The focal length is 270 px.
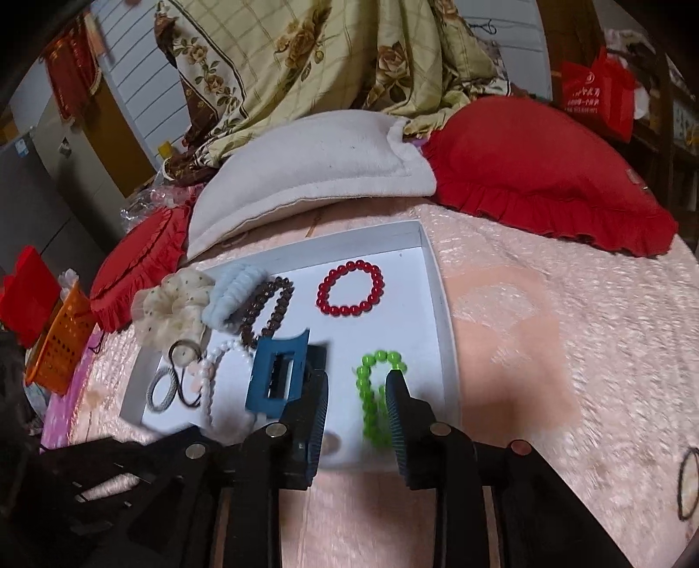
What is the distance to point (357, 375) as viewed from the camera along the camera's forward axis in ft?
0.650

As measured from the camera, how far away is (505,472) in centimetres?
6.0

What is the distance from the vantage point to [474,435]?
0.145m

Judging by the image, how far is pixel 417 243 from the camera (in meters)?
0.258

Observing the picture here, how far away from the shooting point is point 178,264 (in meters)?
0.368

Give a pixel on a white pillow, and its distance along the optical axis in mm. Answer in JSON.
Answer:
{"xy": [314, 175], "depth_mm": 290}

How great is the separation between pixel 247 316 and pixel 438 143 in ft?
1.186

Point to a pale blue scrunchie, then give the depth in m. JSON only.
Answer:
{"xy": [232, 292], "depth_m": 0.249}

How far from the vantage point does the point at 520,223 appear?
0.237 m

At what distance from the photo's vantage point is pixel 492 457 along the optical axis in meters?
0.067

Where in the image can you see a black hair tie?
[688,485]

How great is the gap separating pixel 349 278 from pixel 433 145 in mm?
284

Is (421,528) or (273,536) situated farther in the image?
(421,528)

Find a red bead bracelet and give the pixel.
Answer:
(351,293)

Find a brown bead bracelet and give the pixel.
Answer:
(266, 312)

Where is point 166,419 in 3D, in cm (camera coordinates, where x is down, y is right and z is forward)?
(11.6, -19.8, 22.0)

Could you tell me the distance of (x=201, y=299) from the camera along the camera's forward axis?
0.921ft

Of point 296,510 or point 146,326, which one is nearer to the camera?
point 296,510

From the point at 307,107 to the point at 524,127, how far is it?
55.2cm

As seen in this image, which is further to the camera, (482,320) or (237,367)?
(237,367)

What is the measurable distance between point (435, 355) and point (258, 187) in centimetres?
29.4

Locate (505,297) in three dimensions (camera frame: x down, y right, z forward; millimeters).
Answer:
(-10, 123, 191)

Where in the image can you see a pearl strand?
[209, 372]
